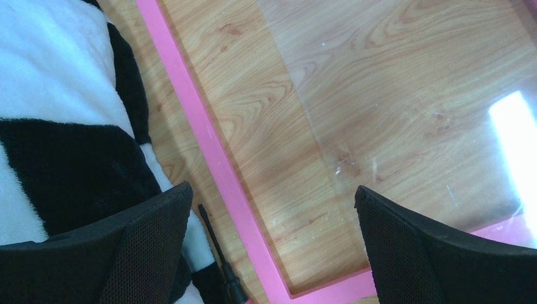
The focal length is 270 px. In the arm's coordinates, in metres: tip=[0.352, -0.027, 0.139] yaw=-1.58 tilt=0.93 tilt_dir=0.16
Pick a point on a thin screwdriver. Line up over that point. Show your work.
Thin screwdriver: at (230, 276)
Where the gripper would land: (301, 178)
Gap right in the picture ≈ -0.069 m
Gap up in the picture ≈ -0.102 m
Picture right, in the arm's axes = (cos(yaw), sin(yaw)) = (cos(-1.58), sin(-1.58)) = (-0.009, -1.000)
Picture up, in the arm's axes = (-sin(yaw), cos(yaw)) = (1.000, -0.009)
Move = gap right × picture right + gap up × picture up = -0.069 × (-0.009, -1.000) + (-0.102) × (1.000, -0.009) = (-0.101, 0.070) m
Target = tip + move = (0.352, -0.027) + (-0.101, 0.070) = (0.251, 0.043) m
Length of the move = √((-0.101)² + 0.070²) = 0.123 m
Lined up before the move (within 0.02 m)? 0.123 ≥ 0.02, so no
